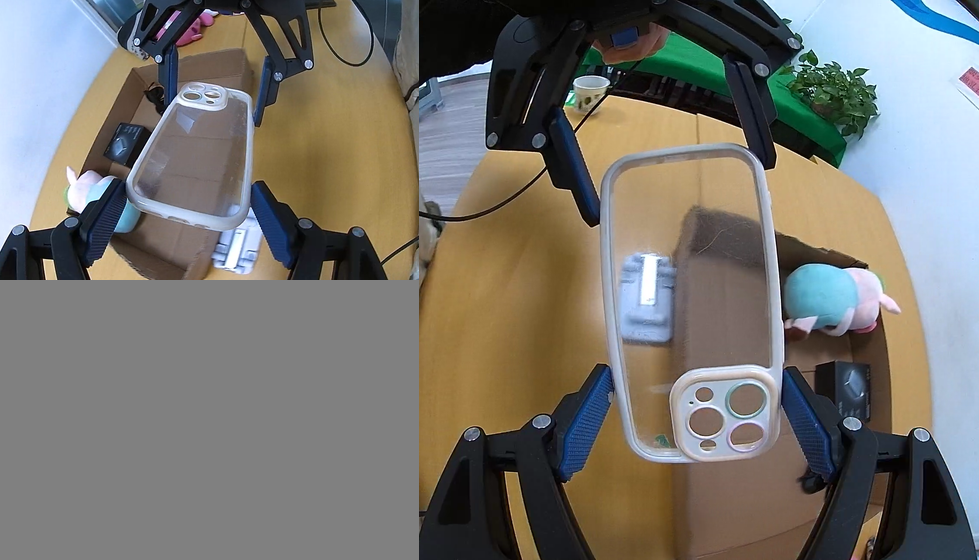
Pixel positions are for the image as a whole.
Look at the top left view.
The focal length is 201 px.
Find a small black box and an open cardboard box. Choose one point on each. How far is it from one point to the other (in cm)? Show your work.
Small black box: pixel (126, 144), depth: about 45.9 cm
Open cardboard box: pixel (180, 256), depth: about 30.1 cm
Gap across the image: about 22.9 cm
Depth gap = 45.9 - 30.1 = 15.8 cm
Distance = sqrt(gap across the image^2 + depth gap^2) = sqrt(22.9^2 + 15.8^2) = 27.8 cm
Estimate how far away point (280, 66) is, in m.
0.161
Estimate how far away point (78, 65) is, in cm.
90.1
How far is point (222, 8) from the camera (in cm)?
14.4
